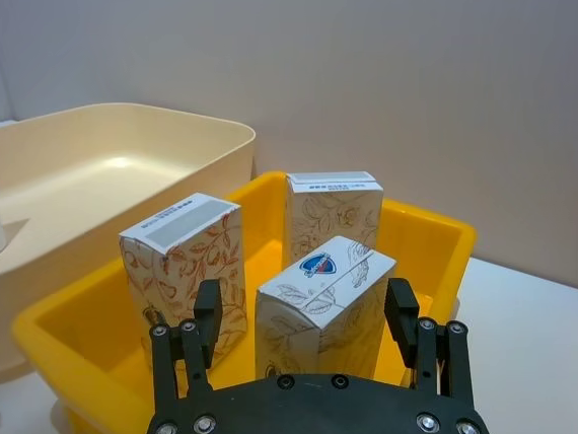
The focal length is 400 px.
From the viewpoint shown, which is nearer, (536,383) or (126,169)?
(536,383)

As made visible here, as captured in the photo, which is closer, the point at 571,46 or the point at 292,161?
the point at 571,46

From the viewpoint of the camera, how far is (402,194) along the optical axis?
402 millimetres

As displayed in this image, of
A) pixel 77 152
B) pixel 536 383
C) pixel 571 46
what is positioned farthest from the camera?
pixel 77 152

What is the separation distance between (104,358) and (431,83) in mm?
327

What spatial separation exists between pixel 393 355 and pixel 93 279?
0.192 m

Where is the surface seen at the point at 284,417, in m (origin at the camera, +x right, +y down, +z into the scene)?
(-0.001, 0.055, 0.110)

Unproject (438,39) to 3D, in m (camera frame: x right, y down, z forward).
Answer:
(0.124, -0.148, 0.329)

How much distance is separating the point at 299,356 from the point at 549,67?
0.293 meters

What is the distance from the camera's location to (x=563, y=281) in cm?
36.2

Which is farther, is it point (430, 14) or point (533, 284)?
point (533, 284)

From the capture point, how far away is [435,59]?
0.336 m

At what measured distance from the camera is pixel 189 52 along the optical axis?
45.5 centimetres

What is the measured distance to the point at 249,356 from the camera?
260mm

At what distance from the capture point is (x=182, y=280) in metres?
0.201

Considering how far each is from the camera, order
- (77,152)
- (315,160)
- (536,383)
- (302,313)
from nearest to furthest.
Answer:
(302,313), (536,383), (315,160), (77,152)

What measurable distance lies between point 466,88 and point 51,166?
1.498 feet

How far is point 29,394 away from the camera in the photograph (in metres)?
0.230

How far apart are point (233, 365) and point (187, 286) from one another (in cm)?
7.7

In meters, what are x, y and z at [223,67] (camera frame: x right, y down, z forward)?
(-0.073, -0.167, 0.441)

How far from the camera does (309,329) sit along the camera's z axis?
6.04 inches

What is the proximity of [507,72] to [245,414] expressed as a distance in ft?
1.064

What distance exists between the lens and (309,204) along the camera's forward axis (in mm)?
257
